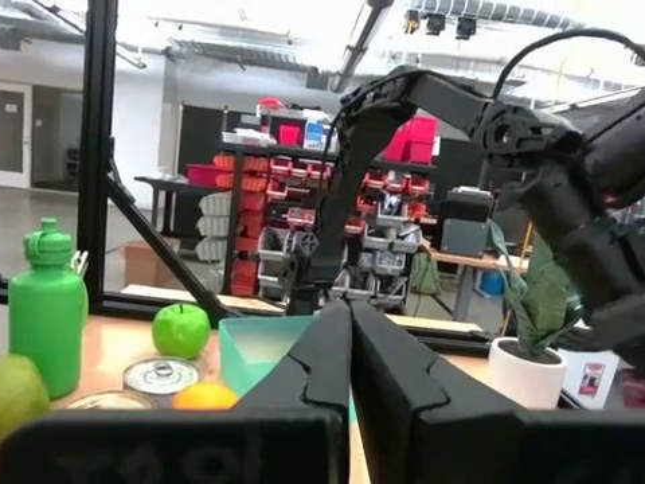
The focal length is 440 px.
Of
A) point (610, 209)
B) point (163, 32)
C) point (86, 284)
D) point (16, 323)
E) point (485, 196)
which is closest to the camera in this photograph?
point (610, 209)

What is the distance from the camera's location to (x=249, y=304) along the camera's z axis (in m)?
0.832

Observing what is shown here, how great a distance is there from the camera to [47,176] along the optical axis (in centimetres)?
482.7

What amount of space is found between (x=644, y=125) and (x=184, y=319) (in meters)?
0.533

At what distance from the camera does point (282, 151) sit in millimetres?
2378

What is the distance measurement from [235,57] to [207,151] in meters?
1.280

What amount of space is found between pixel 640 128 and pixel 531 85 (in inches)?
204.97

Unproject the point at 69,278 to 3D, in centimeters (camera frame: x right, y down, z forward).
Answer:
(-28.0, 4.1, 46.7)

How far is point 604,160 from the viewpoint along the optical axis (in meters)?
0.349

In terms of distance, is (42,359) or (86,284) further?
(86,284)

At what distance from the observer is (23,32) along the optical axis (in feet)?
15.295

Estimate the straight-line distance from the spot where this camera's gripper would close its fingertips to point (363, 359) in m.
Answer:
0.026

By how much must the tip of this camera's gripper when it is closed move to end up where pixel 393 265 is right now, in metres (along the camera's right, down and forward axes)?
(0.369, 0.108, 2.256)

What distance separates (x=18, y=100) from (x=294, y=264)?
17.988ft

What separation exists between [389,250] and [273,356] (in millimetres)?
1760

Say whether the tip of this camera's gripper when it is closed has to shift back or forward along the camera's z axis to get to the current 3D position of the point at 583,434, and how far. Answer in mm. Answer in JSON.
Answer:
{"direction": "back", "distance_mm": 74}

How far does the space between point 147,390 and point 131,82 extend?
529.1 cm

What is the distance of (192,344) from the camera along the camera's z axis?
586 mm

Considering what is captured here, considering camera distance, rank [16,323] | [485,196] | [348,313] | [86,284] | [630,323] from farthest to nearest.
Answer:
[485,196], [86,284], [16,323], [630,323], [348,313]

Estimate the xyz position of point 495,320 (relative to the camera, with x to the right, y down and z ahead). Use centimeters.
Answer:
(132.9, 60.9, 342.4)

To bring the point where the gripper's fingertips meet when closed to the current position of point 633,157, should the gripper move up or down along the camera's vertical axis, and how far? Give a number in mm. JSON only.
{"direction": "up", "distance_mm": 82}

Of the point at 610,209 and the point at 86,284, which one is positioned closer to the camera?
the point at 610,209

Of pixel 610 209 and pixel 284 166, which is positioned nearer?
pixel 610 209

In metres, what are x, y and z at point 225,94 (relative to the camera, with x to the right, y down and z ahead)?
(-1.150, -1.724, 5.066)

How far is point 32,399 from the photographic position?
38.9 centimetres

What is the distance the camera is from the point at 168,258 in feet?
2.327

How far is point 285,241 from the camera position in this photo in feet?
8.202
